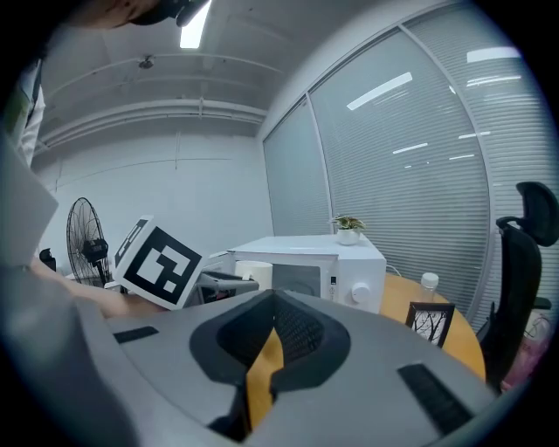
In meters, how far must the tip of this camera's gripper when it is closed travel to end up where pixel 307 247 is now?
0.27

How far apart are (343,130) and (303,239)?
0.99m

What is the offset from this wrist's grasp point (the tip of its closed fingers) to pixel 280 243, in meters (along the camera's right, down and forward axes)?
(0.014, 0.014, 0.353)

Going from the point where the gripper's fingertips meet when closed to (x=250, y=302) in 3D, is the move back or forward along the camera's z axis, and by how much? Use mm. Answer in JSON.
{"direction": "back", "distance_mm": 24}

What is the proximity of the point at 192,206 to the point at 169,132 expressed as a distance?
1.30 metres

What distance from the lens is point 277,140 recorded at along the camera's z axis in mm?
1630

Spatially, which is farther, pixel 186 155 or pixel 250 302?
pixel 186 155

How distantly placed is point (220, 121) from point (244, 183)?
48.36 inches

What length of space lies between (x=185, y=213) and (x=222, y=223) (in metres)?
0.53

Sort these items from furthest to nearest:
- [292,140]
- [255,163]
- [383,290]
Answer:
[255,163], [292,140], [383,290]

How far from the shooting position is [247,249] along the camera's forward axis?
42.3 cm

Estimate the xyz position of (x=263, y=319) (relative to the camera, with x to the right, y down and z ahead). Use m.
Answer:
(-0.012, 0.072, 0.086)

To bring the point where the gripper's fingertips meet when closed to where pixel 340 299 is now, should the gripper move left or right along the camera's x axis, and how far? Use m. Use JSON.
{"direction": "right", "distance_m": 0.142}

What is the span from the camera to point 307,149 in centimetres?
121.6

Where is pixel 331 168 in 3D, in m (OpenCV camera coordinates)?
(0.450, -0.474, 1.034)

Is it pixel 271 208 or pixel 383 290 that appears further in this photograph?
pixel 271 208

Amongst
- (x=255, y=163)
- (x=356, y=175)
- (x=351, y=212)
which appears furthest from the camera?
(x=255, y=163)

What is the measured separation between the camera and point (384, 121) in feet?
1.93

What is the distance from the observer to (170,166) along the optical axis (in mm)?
1484

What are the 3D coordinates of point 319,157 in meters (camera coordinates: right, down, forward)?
(0.375, -0.619, 1.117)

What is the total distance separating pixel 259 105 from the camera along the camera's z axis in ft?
5.86

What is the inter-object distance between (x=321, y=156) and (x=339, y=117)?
372 millimetres

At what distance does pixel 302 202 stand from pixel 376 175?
30.76 inches

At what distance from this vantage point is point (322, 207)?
3.868ft

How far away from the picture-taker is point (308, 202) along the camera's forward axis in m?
1.32

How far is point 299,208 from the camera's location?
1.46 meters

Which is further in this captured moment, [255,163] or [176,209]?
[255,163]
